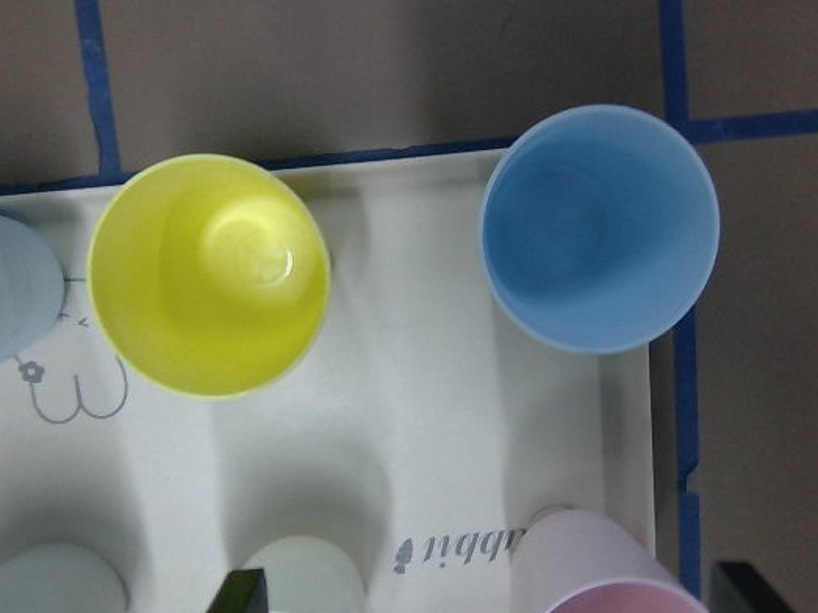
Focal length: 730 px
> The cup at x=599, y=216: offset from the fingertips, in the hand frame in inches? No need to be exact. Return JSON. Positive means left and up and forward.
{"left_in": -2, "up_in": 3, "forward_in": 6}
